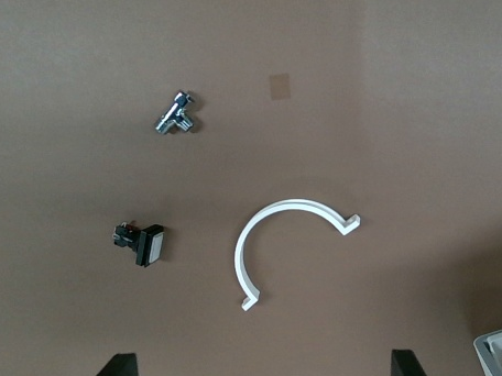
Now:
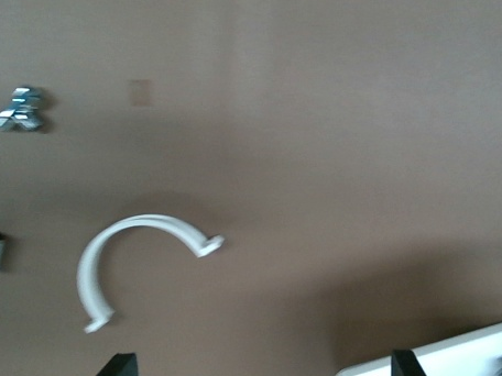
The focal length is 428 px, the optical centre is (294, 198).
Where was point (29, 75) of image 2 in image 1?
[181, 81]
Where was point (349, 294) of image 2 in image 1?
[483, 263]
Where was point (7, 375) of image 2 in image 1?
[170, 352]
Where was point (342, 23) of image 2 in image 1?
[470, 0]
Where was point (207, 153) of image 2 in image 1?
[343, 138]
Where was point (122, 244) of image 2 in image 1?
[269, 228]
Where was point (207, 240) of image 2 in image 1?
[346, 220]
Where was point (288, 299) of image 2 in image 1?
[424, 271]
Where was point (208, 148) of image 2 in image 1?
[344, 133]
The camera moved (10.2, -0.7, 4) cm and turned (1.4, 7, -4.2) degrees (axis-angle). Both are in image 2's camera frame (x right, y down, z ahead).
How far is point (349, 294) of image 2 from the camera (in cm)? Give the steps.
Match in image 1: (483, 263)
Lens distortion: small
Corrected for the turn = (483, 263) rotated by (-1.4, -7, 4.2) degrees = (419, 282)
Disparity in x = 419 − 349 = 70 px
Pixels from centre = 419 − 294 = 125 px
Depth = (focal length × move right − pixels from centre × move ahead) / disparity = (428 × 10.2 − 125 × 4) / 70 = (4365.6 − 500) / 70 = 3865.6 / 70 = 55.2 cm
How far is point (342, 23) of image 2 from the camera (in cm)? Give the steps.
Match in image 1: (470, 0)
Lens distortion: small
Corrected for the turn = (470, 0) rotated by (-1.4, -7, 4.2) degrees = (423, 31)
Disparity in x = 423 − 342 = 81 px
Pixels from centre = 423 − 294 = 129 px
Depth = (focal length × move right − pixels from centre × move ahead) / disparity = (428 × 10.2 − 129 × 4) / 81 = (4365.6 − 516) / 81 = 3849.6 / 81 = 47.5 cm
